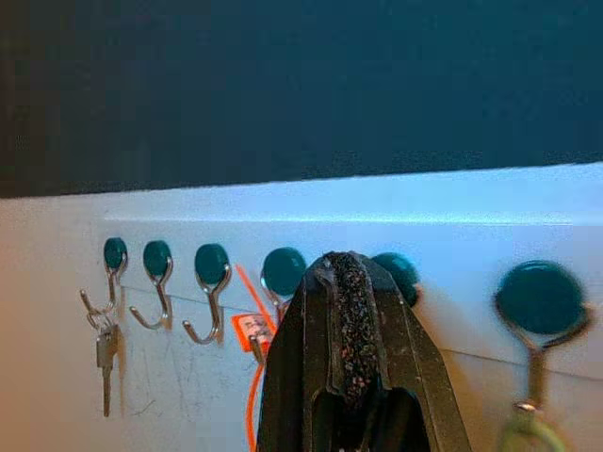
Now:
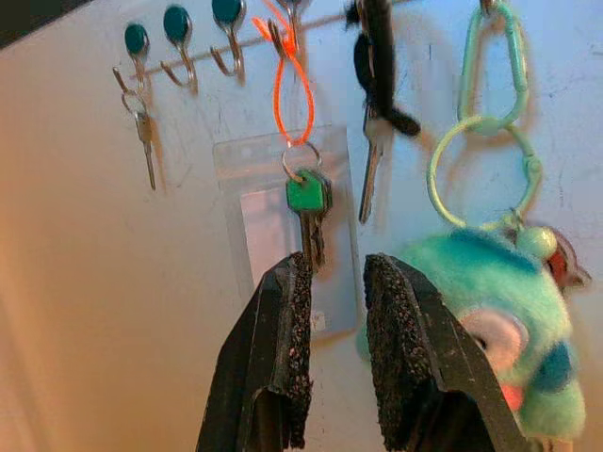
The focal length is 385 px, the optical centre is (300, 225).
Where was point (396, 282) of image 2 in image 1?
on the gripper
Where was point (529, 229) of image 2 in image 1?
out of view
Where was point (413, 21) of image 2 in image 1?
hidden
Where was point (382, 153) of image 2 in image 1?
out of view
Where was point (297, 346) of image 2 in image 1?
on the gripper
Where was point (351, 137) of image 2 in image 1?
out of view
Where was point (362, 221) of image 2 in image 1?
out of view
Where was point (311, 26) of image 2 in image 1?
hidden
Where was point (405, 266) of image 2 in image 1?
on the gripper
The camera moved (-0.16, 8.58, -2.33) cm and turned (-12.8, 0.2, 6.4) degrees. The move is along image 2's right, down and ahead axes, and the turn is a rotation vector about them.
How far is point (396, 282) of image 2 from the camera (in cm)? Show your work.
Match in image 1: it moves with the camera, so can't triangulate
Estimated depth ≈ 9.2 cm
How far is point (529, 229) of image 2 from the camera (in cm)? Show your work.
Match in image 1: out of view, so can't triangulate
Estimated depth ≈ 12.0 cm
